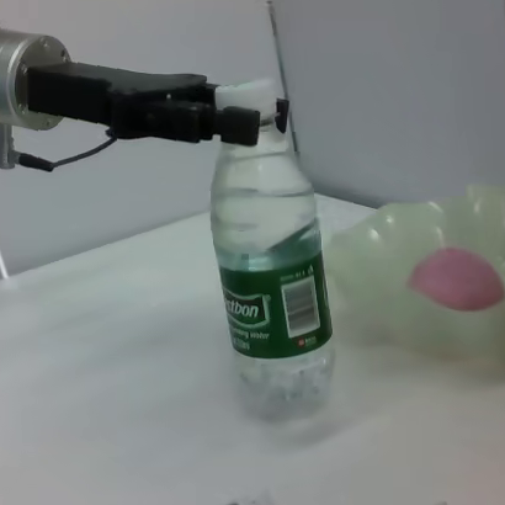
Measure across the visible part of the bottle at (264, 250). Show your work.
Physical span ≈ 6.0 cm
Endpoints: (217, 258), (320, 242)
Span in pixels = √((320 - 217)² + (258 - 242)²) = 104 px
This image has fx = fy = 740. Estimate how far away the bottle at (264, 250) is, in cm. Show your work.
Distance from the camera = focal length · physical span / span in pixels = 740 · 6.0 / 104 = 42.7 cm
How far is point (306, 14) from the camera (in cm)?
84.9
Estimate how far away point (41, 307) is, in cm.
74.9
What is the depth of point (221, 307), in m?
0.65
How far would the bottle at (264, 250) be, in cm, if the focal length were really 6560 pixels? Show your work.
Distance from the camera = focal length · physical span / span in pixels = 6560 · 6.0 / 104 = 378.5 cm
